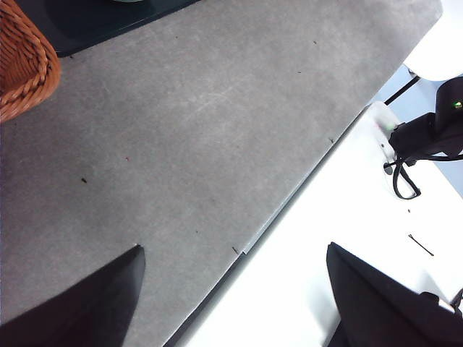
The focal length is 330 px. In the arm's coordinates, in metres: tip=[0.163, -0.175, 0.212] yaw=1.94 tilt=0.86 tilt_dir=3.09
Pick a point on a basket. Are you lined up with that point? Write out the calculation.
Basket: at (22, 65)
Where the gripper would land if lowered vertically: (142, 288)
Error right in the picture ≈ -0.116 m
Error up in the picture ≈ 0.151 m
Picture right, in the arm's axes = (cos(yaw), sin(yaw)) = (cos(1.94), sin(1.94)) = (-0.361, 0.933)
Picture up, in the arm's axes = (-sin(yaw), cos(yaw)) = (-0.933, -0.361)
Move = error right × picture right + error up × picture up = -0.116 × (-0.361, 0.933) + 0.151 × (-0.933, -0.361) = (-0.099, -0.163) m
Goal = tip + move = (0.163, -0.175) + (-0.099, -0.163) = (0.064, -0.338) m
Length of the move = √((-0.099)² + (-0.163)²) = 0.191 m
Lined up (within 0.02 m)? 0.191 ≥ 0.02, so no
